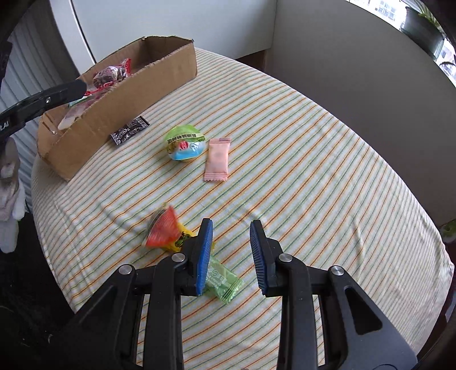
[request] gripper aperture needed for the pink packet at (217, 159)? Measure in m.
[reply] 0.022 m
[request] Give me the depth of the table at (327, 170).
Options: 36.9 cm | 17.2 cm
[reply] 17.2 cm
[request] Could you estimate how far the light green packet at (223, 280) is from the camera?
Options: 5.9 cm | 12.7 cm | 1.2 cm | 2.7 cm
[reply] 12.7 cm
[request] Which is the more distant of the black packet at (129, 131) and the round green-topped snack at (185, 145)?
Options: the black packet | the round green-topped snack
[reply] the black packet
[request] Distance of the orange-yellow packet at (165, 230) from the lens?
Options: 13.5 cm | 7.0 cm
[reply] 13.5 cm
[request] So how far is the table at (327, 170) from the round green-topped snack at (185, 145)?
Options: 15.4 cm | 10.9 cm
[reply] 15.4 cm
